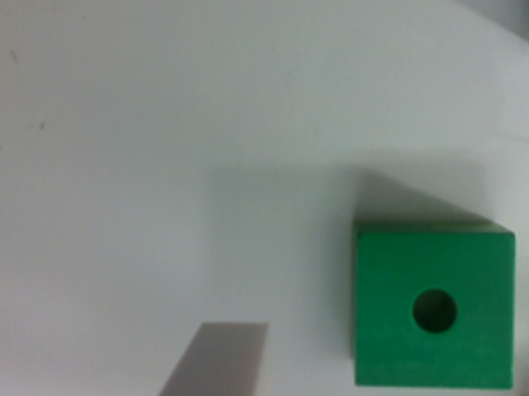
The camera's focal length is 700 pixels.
**Question:** Give me the width of the green block at pixel (435, 284), please. Measure in inches. Use a full sentence.
**Answer:** In reality, the green block at pixel (435, 284) is 2.3 in wide.

**Question:** How far does the camera sit from the green block at pixel (435, 284), in inches? Use a full sentence.
**Answer:** The green block at pixel (435, 284) lies at roughly 10.4 in from the camera.

